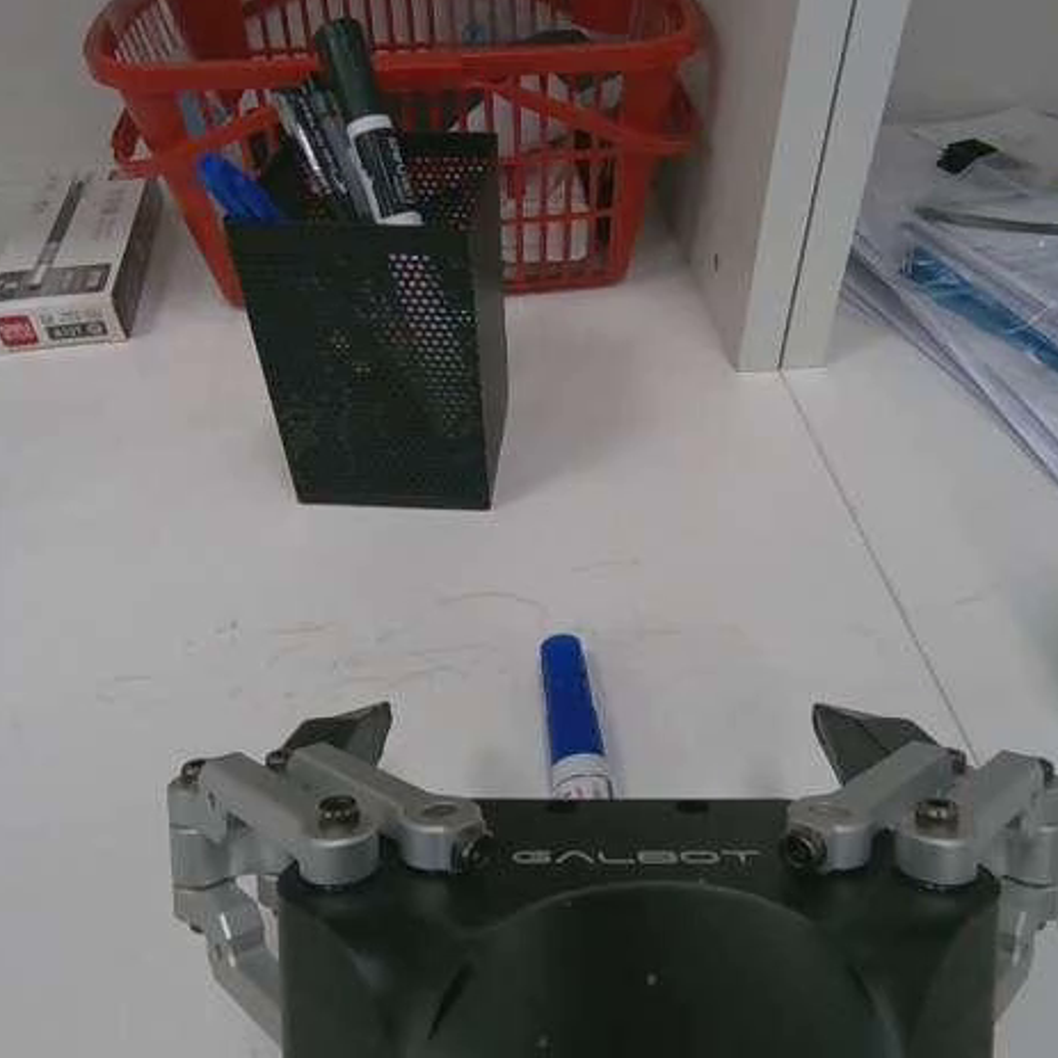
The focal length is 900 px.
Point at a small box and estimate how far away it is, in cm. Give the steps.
Position in the image: (65, 259)
Opposite edges: (8, 246), (142, 284)
Size in pixels = sqrt((142 - 8)^2 + (284 - 246)^2) = 139 px
Real size: about 6.5 cm
Depth = focal length * real size / size in pixels = 900 * 6.5 / 139 = 42.1 cm
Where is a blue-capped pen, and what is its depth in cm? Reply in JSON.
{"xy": [572, 711], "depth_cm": 25.0}
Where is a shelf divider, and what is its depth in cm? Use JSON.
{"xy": [814, 147], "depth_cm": 32.0}
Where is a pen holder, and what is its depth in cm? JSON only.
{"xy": [385, 316], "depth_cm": 27.0}
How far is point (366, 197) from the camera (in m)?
0.292
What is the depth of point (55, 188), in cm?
46.4
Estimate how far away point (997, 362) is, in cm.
36.7
